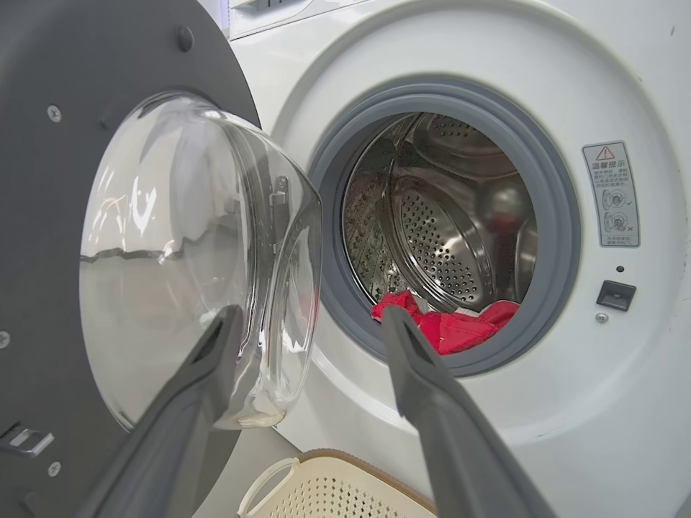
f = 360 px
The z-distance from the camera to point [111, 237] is 0.164 m.
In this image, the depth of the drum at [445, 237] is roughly 0.768 m.
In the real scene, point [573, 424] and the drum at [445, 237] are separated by 0.475 m, point to point.
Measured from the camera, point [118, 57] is 0.171 m away.
